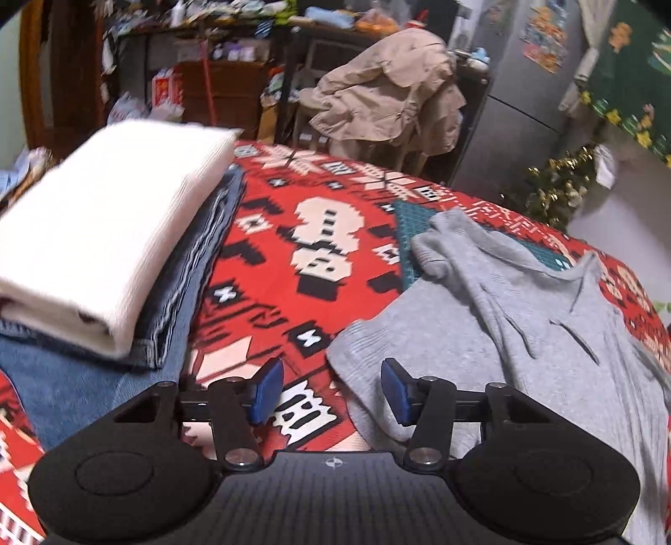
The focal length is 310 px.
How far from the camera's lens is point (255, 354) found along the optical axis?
0.605 feet

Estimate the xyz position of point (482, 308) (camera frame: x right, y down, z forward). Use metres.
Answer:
(0.115, 0.012, 0.226)

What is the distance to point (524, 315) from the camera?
239 millimetres

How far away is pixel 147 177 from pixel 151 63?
2215mm

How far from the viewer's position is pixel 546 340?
0.239m

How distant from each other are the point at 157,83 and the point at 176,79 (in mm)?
155

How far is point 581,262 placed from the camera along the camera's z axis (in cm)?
30.2

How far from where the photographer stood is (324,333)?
0.207 m

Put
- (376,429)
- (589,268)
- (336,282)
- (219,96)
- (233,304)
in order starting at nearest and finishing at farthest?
(376,429) < (233,304) < (336,282) < (589,268) < (219,96)

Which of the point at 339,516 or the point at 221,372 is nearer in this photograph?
the point at 339,516

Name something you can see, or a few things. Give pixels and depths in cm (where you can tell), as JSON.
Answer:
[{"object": "grey fridge", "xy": [516, 92], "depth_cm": 108.8}, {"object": "folded white garment", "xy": [105, 227], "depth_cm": 13.0}, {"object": "blanket", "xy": [302, 268], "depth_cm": 24.4}, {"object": "green cutting mat", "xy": [410, 232]}]

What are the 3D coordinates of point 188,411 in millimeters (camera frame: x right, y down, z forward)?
(-46, 37, 85)

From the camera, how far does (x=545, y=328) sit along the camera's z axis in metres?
0.248

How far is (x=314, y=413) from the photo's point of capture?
0.167 metres

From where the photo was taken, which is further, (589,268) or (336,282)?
(589,268)

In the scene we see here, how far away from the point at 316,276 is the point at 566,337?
0.845 ft

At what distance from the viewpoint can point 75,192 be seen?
0.139m

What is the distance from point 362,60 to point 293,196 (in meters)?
0.896
